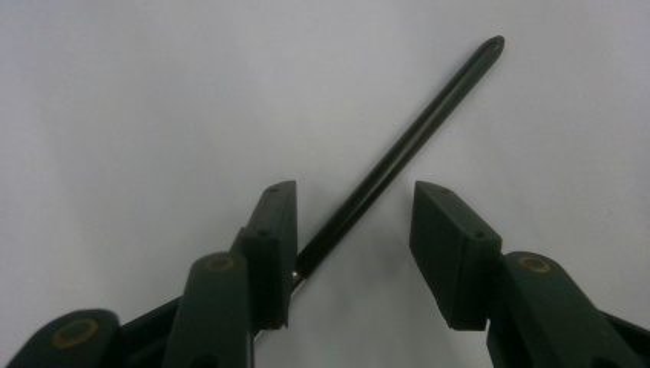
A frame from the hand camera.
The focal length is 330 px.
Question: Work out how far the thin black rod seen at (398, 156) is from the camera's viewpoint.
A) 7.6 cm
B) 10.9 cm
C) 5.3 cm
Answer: B

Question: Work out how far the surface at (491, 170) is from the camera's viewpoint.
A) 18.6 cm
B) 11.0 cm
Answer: B

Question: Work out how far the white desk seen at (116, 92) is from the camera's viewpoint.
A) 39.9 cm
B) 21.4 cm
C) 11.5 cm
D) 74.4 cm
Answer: C

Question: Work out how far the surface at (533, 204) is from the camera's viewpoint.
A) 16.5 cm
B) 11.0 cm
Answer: B

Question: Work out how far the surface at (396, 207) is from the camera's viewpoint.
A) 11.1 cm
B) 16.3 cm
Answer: A

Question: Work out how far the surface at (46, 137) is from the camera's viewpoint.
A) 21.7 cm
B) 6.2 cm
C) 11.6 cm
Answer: C

